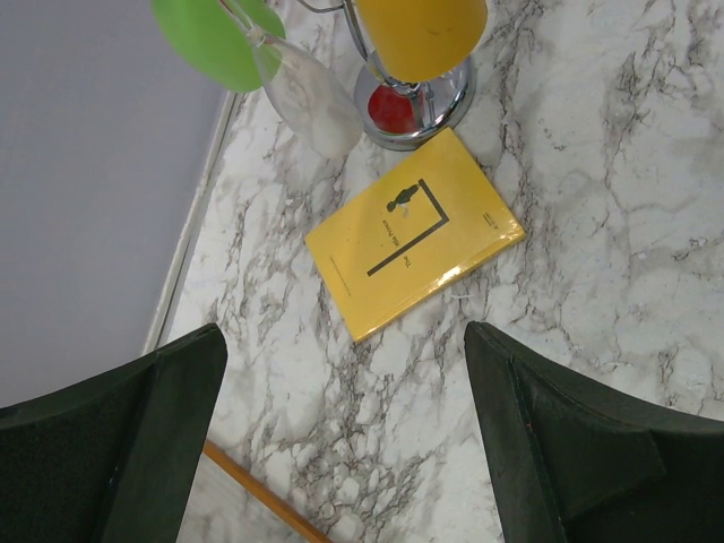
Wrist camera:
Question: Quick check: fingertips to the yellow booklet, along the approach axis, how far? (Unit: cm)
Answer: Around 27.1 cm

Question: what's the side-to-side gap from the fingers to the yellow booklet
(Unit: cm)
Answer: Right 8.2 cm

